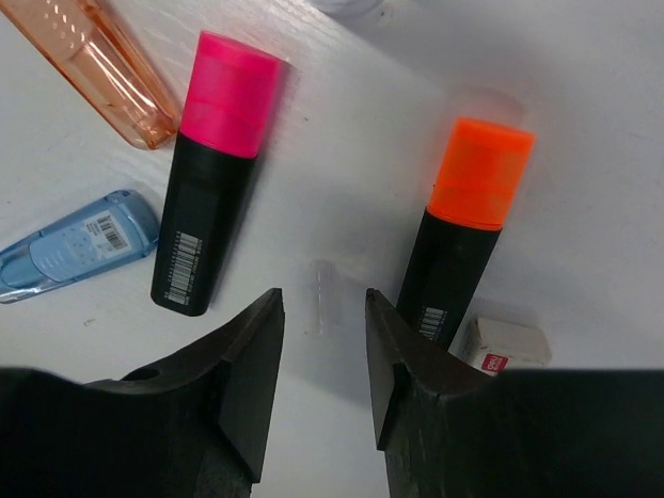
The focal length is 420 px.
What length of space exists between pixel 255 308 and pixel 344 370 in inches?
3.21

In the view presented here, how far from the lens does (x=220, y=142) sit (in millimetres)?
135

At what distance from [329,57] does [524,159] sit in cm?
7.1

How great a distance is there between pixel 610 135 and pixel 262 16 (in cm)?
12.2

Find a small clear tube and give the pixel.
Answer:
[321,296]

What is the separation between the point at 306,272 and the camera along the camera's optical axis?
170 millimetres

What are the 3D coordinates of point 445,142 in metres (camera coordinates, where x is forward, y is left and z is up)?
(0.144, -0.039, 0.037)

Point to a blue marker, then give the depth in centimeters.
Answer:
(75, 243), 15.9 centimeters

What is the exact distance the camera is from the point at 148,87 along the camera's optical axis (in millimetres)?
138

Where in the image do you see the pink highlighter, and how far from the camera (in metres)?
[214,174], 0.140 metres

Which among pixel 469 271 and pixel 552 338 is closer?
pixel 469 271

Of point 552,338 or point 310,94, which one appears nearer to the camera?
point 310,94

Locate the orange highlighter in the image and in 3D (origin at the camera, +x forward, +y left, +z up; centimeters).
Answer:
[463, 228], at (14.0, -4.4, 0.7)

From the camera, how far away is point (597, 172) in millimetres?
143

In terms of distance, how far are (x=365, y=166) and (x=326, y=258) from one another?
4.0 cm

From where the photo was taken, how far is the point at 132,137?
14.4 centimetres

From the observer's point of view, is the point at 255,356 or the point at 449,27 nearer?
the point at 255,356

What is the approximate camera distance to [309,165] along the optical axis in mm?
152

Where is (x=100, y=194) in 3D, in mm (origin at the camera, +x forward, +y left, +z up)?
(164, 90, 21)

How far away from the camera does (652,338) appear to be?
6.63 inches

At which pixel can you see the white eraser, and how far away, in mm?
[506,342], 160 mm

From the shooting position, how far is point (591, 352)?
174mm
